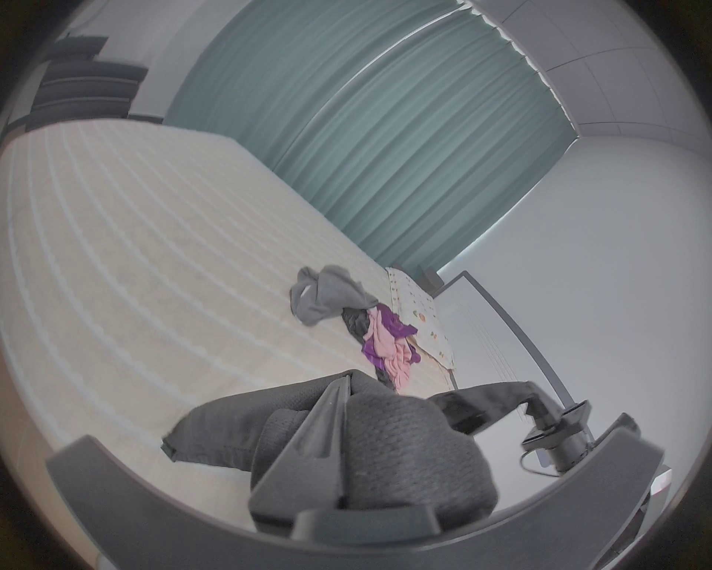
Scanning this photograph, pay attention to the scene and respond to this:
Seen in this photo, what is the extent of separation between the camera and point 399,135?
48.49 inches

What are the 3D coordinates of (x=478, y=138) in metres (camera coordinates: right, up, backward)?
(1.008, 1.199, -1.158)

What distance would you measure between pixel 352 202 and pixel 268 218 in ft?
3.23

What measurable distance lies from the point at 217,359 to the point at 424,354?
2.869 feet

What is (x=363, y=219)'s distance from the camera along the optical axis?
158.2 cm

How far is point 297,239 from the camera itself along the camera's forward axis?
74.7cm

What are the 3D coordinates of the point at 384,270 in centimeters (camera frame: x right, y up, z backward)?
(22.0, 10.7, -141.7)

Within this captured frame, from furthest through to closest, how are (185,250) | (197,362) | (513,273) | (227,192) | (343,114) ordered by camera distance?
(343,114) → (513,273) → (227,192) → (185,250) → (197,362)

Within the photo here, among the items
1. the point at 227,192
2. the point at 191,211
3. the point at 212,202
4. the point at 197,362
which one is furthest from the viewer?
the point at 227,192

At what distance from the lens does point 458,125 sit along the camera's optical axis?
3.718ft

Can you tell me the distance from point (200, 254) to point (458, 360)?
118.9 cm

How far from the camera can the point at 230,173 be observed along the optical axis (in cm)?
68.8

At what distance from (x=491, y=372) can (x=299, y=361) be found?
0.89m

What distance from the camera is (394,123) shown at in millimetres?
1191

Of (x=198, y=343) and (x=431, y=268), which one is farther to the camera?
(x=431, y=268)

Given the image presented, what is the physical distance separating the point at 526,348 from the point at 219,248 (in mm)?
1221

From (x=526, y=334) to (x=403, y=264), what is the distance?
118.2 centimetres

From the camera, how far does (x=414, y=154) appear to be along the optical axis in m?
1.29

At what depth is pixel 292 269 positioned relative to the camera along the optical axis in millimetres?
585

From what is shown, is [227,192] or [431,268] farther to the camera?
[431,268]

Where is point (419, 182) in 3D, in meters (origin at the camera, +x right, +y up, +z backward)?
(0.520, 0.829, -1.397)

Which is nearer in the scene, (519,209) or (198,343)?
(198,343)

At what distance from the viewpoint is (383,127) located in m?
1.21
